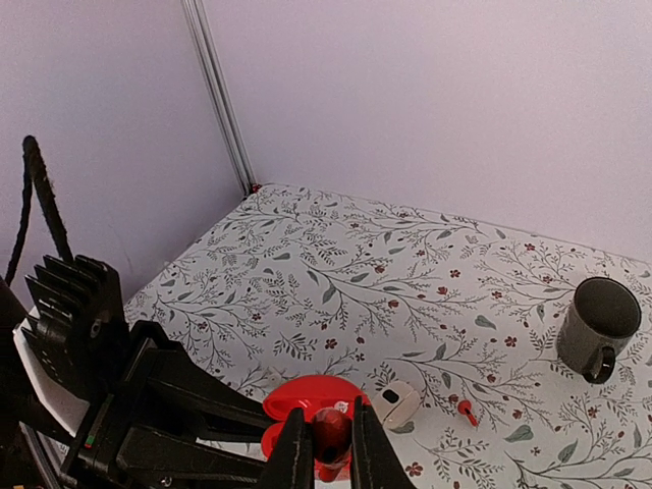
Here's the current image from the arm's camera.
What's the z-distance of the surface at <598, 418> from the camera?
About 0.273 m.

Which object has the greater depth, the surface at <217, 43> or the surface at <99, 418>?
The surface at <217, 43>.

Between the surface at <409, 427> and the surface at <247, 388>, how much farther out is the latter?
About 0.075 m.

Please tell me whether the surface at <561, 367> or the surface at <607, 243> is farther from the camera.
The surface at <607, 243>.

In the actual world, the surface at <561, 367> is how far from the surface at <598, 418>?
About 0.082 m.

